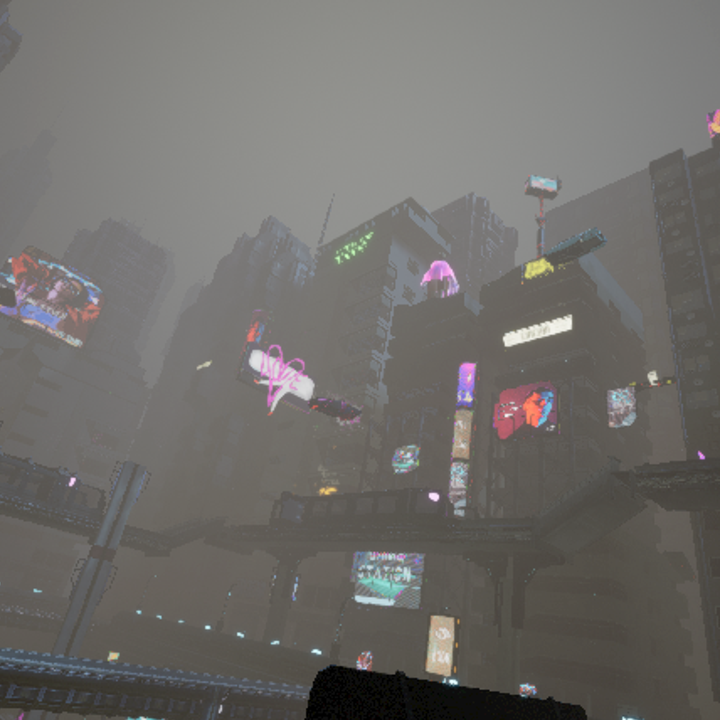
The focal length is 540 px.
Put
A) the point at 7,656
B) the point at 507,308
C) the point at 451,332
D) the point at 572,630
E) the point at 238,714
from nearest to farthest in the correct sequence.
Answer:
1. the point at 7,656
2. the point at 238,714
3. the point at 572,630
4. the point at 507,308
5. the point at 451,332

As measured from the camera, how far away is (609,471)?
3362 centimetres

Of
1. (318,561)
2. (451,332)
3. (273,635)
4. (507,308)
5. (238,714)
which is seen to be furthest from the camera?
(318,561)

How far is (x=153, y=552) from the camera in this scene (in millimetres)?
56612

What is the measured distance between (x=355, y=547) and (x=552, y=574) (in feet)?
56.2

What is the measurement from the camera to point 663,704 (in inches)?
1673

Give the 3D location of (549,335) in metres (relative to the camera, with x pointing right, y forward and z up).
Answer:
(18.85, 53.99, 2.53)

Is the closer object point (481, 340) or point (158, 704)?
point (158, 704)

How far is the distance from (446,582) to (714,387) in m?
30.2

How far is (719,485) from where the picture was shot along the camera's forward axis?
1182 inches

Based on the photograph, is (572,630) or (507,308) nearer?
(572,630)

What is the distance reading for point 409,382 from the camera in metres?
67.5

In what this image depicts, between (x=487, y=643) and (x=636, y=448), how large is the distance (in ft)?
81.4

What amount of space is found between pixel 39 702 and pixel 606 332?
54852 millimetres

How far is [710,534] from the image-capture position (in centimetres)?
3692

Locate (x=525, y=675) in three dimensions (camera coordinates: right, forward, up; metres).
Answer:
(12.70, 42.06, -24.15)

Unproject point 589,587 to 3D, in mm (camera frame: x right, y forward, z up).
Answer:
(17966, 42857, -17783)

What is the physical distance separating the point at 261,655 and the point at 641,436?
142 ft

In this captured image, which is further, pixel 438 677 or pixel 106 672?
pixel 438 677

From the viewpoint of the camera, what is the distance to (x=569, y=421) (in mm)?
47041

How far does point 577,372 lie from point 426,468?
1899 centimetres

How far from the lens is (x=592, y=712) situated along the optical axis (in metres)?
37.9

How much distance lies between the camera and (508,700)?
32.3ft
